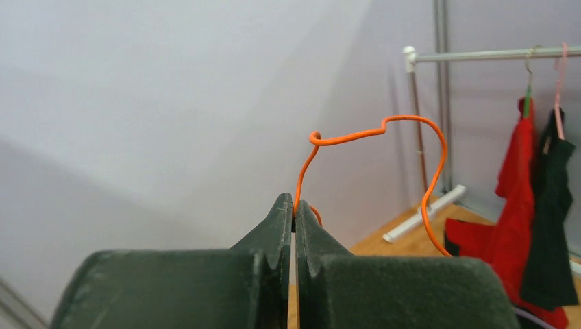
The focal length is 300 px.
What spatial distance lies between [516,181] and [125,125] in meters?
0.728

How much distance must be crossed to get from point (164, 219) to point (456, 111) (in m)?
0.920

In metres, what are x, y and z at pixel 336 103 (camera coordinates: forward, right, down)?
(0.792, 0.110, -0.170)

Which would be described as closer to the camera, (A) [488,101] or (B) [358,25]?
(B) [358,25]

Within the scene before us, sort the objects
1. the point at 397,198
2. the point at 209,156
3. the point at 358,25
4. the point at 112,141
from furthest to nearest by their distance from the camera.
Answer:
the point at 397,198 > the point at 358,25 > the point at 209,156 > the point at 112,141

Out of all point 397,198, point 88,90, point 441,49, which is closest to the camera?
point 88,90

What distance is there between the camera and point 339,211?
2.996 ft

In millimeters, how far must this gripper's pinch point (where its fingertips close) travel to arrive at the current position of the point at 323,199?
731

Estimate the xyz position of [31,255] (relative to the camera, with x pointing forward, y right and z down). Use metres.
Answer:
(0.563, -0.508, 0.169)

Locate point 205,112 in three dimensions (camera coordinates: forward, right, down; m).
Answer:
(0.639, -0.196, -0.118)

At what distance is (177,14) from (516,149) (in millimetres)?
701

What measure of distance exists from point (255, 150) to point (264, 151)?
0.022 meters

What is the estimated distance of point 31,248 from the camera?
55.9 centimetres

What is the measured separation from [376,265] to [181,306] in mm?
22

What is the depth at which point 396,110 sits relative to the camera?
898 mm

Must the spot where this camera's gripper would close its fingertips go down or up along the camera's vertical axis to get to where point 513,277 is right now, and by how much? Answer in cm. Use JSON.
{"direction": "down", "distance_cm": 17.1}

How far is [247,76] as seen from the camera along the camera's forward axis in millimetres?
658

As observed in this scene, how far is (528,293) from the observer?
471 mm

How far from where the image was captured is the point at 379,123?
0.882 meters

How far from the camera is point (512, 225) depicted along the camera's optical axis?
505 millimetres

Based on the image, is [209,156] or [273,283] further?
[209,156]

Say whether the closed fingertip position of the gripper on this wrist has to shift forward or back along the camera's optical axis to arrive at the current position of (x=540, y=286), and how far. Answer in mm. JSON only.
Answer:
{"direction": "forward", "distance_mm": 310}

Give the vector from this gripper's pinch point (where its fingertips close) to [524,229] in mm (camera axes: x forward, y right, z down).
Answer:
(325, 372, 82)

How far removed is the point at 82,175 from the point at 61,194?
0.051m

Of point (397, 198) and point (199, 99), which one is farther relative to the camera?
point (397, 198)

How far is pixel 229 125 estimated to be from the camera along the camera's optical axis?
67.3 cm

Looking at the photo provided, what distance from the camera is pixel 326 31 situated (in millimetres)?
712
